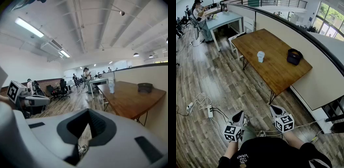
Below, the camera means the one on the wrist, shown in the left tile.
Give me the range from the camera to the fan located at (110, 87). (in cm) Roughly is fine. Close to 51cm.
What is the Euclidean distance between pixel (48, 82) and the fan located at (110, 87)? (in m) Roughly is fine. roughly 4.09m
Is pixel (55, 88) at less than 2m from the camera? No.
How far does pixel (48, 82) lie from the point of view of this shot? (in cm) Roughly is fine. Pixel (48, 82) sits about 336cm away.
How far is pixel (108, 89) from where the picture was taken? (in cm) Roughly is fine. 66cm, roughly.
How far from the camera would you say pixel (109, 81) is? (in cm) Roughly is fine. 155cm.
